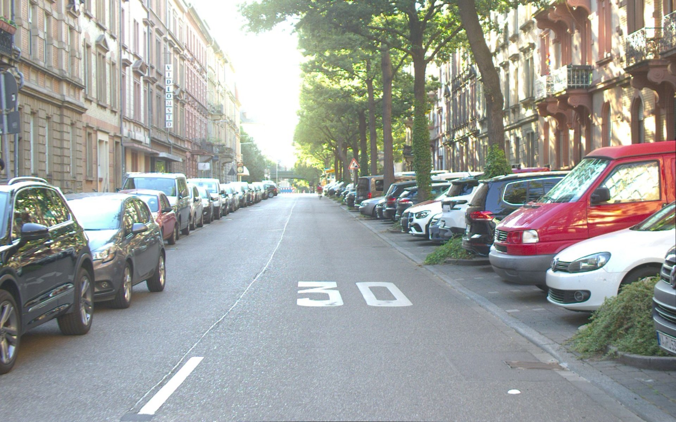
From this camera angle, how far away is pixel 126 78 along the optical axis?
5902cm

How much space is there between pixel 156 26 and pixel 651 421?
64609 millimetres

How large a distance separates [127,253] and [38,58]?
84.9ft

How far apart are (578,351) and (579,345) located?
0.13 meters

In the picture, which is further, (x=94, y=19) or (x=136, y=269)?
(x=94, y=19)

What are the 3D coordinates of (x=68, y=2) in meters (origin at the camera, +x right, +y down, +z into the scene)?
(-10.06, -7.66, 45.49)

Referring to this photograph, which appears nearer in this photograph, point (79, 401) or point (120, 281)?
point (79, 401)

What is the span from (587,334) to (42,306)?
5.07m

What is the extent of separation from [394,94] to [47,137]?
2536cm

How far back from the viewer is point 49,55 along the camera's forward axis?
42129 mm

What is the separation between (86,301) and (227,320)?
2.10 meters

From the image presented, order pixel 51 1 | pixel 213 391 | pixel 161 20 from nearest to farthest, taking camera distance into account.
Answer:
1. pixel 213 391
2. pixel 51 1
3. pixel 161 20

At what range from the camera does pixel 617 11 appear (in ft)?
138

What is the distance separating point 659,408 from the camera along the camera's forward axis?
28.0 feet

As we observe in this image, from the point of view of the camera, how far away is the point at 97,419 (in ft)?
26.6

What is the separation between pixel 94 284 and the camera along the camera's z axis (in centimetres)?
1283

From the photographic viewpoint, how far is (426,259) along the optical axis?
990 inches

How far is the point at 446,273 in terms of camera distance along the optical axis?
2114 centimetres

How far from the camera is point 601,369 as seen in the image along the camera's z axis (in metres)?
10.3

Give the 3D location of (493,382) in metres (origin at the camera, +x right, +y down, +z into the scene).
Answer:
(1.26, 1.40, 9.67)

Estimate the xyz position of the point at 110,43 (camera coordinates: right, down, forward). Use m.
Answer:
(-10.05, -7.23, 53.73)

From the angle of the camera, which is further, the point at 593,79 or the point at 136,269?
the point at 593,79

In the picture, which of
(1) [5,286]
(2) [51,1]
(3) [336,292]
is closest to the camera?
(1) [5,286]
